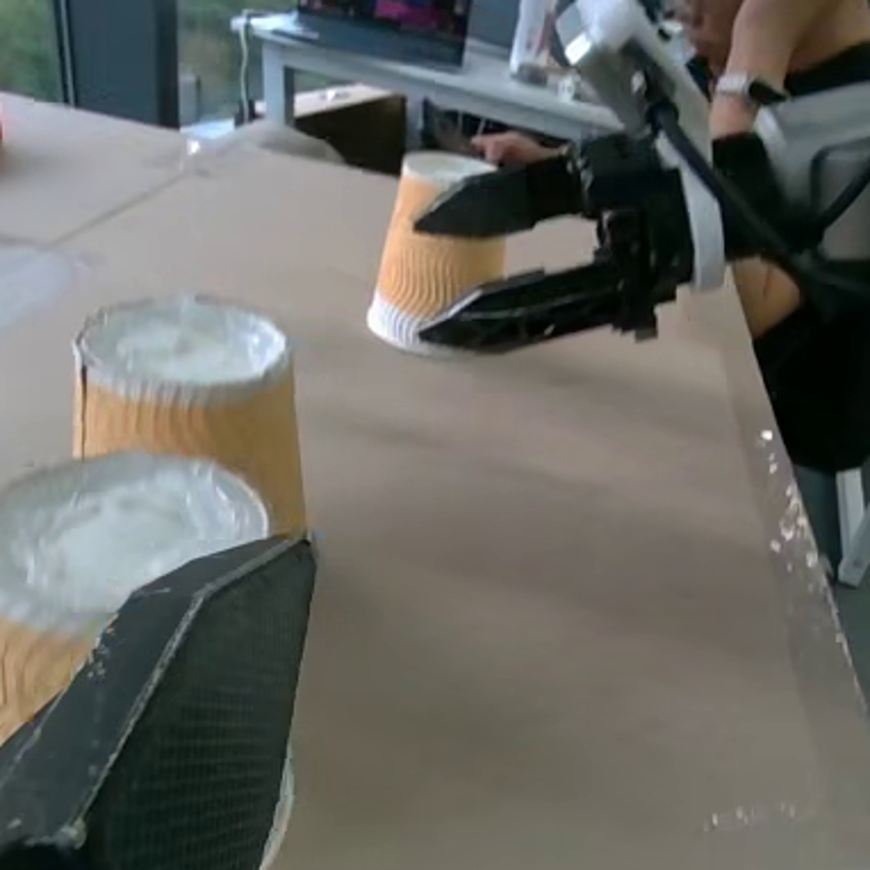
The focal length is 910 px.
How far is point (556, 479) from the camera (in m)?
0.365
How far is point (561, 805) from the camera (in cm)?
23.1
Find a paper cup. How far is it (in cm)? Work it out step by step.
Pixel: (176, 376)
Opposite edges: (76, 414), (294, 414)
Span in the image = 294 - 76 = 218 px
Actual span ≈ 5.5 cm
Depth = focal length · actual span / span in the image = 910 · 5.5 / 218 = 23.0 cm
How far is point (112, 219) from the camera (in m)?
0.514
